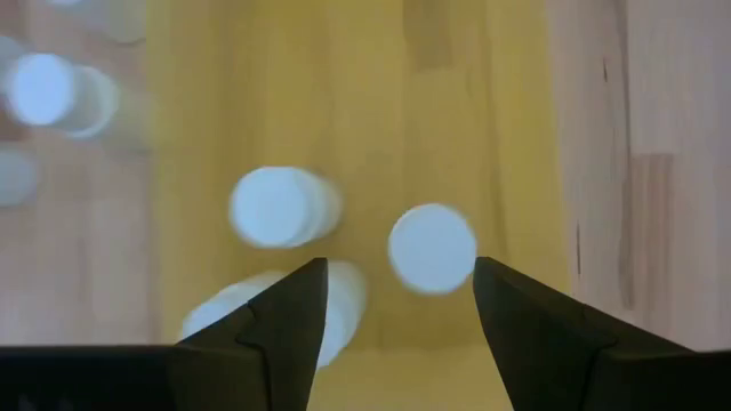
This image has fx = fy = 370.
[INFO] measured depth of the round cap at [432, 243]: 0.158 meters
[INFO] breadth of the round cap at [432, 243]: 0.036 meters
